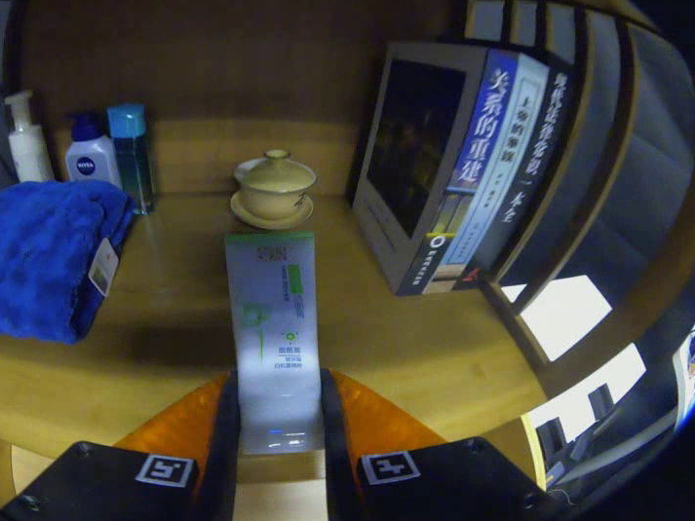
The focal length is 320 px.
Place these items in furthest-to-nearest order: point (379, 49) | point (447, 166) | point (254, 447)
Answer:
point (379, 49) > point (447, 166) > point (254, 447)

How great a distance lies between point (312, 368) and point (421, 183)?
19.6 cm

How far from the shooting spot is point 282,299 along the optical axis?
0.433 ft

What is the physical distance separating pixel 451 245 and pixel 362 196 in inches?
6.13

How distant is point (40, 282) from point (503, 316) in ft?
1.358

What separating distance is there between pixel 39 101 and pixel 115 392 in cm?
38.5

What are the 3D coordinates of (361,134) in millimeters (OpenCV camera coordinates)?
(24, -184, 383)

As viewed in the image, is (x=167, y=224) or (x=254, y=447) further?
(x=167, y=224)

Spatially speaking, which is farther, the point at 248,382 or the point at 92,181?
the point at 92,181

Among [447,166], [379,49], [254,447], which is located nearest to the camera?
[254,447]

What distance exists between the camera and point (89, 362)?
16.5 cm

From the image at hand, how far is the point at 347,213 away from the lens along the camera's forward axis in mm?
412

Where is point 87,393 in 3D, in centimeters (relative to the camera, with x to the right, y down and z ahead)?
(-17.2, 11.2, 14.7)

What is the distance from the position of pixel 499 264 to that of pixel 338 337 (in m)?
0.189

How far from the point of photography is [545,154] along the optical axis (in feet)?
0.736

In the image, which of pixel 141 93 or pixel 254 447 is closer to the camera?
pixel 254 447

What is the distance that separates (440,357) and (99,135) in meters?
0.419

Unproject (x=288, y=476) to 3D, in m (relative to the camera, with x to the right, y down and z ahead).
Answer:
(-0.028, 0.160, 0.158)

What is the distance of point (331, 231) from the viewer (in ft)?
1.229

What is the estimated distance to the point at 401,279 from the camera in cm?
29.6

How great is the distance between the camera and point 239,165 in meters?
0.368

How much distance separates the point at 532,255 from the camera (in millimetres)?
273

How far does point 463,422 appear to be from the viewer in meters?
0.211
